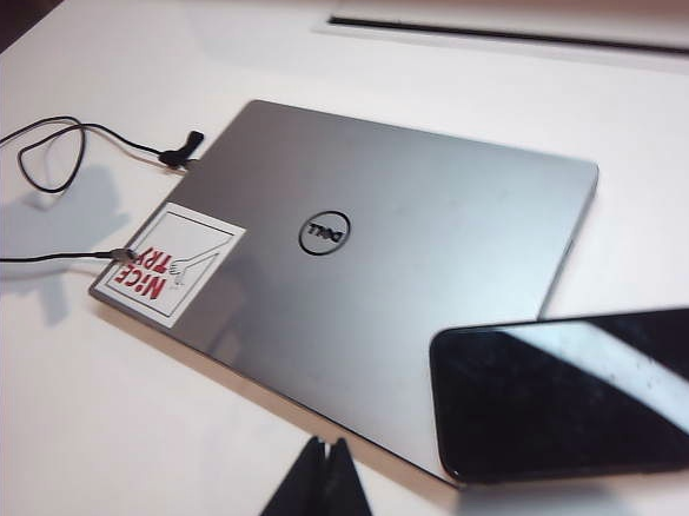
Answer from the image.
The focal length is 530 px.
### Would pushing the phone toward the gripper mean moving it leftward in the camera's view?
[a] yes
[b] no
[a]

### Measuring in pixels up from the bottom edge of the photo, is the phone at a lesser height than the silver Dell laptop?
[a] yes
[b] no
[a]

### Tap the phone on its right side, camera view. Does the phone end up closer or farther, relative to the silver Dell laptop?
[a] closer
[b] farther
[a]

